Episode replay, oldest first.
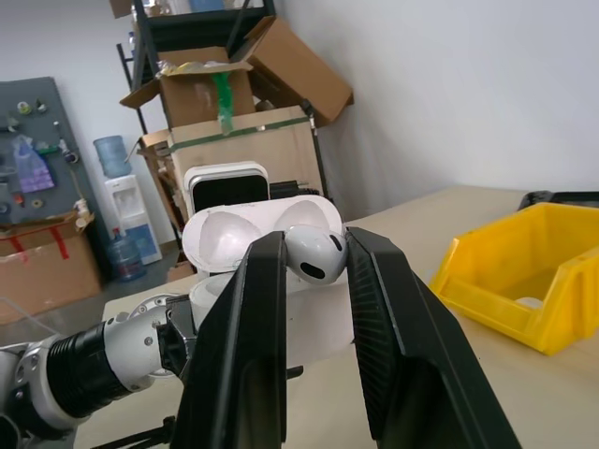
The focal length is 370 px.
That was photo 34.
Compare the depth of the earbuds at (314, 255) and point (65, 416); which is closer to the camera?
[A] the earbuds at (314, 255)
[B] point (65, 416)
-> A
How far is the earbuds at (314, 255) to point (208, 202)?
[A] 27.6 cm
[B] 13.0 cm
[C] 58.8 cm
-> B
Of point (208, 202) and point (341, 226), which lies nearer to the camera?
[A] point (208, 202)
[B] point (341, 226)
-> B
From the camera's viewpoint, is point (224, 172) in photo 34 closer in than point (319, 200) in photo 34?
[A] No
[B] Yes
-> A
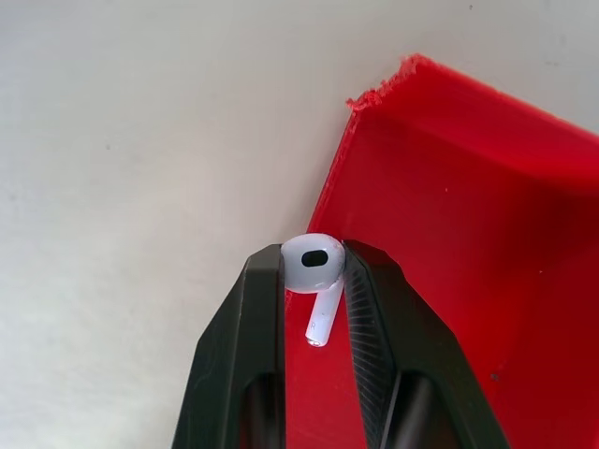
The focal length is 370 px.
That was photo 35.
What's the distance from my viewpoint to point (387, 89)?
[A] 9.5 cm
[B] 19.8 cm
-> A
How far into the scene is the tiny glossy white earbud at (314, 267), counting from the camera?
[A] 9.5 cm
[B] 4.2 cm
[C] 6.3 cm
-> A
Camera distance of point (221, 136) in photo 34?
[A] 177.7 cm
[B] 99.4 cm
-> B
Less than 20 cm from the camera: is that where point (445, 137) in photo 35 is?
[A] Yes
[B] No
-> A
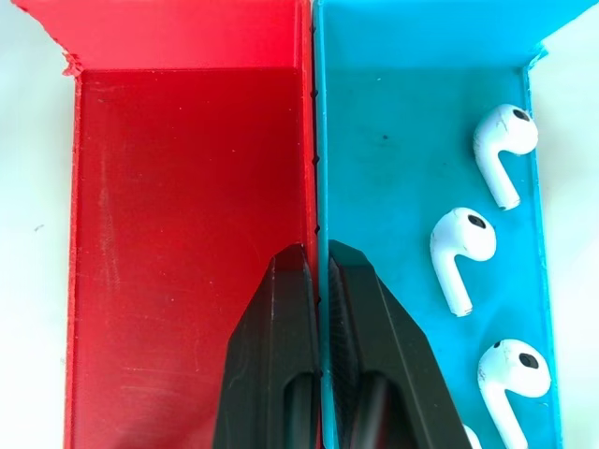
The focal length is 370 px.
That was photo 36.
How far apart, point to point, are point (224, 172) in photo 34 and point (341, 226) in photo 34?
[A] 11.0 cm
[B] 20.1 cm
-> A
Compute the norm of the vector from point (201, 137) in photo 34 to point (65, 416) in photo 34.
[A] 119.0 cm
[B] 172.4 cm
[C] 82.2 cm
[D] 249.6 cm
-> C
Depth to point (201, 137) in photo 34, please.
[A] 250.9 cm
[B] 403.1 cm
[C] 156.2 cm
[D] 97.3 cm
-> D
